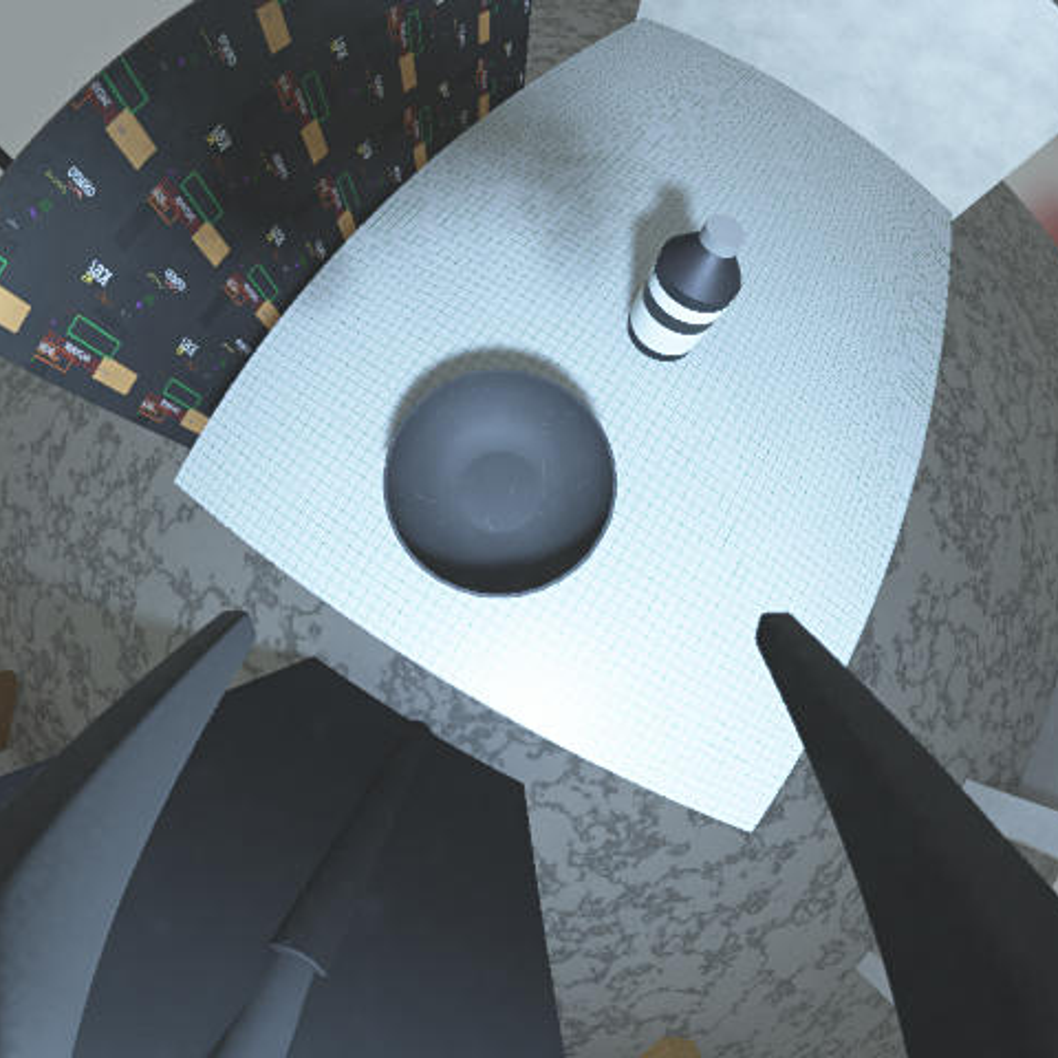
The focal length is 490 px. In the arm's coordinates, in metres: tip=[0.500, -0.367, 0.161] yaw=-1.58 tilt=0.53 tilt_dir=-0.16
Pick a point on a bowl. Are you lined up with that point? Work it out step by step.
Bowl: at (499, 483)
Where the gripper would land: (498, 594)
Offset right in the image ≈ 0.000 m
Offset up in the image ≈ 0.086 m
Image right, in the arm's axes = (cos(yaw), sin(yaw)) = (cos(-1.58), sin(-1.58)) = (-0.009, -1.000)
Image up, in the arm's axes = (-sin(yaw), cos(yaw)) = (1.000, -0.009)
Move = offset right × image right + offset up × image up = 0.000 × (-0.009, -1.000) + 0.086 × (1.000, -0.009) = (0.086, -0.001) m
New position = tip + move = (0.500, -0.367) + (0.086, -0.001) = (0.586, -0.368) m
Length of the move = √(0.086² + (-0.001)²) = 0.086 m
Lined up (within 0.02 m)? 0.086 ≥ 0.02, so no
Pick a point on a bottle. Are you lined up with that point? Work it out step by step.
Bottle: at (686, 289)
Where the gripper would land: (498, 594)
Offset right in the image ≈ 0.129 m
Offset up in the image ≈ 0.208 m
Image right, in the arm's axes = (cos(yaw), sin(yaw)) = (cos(-1.58), sin(-1.58)) = (-0.009, -1.000)
Image up, in the arm's axes = (-sin(yaw), cos(yaw)) = (1.000, -0.009)
Move = offset right × image right + offset up × image up = 0.129 × (-0.009, -1.000) + 0.208 × (1.000, -0.009) = (0.207, -0.131) m
New position = tip + move = (0.500, -0.367) + (0.207, -0.131) = (0.707, -0.498) m
Length of the move = √(0.207² + (-0.131)²) = 0.245 m
Lined up (within 0.02 m)? 0.245 ≥ 0.02, so no
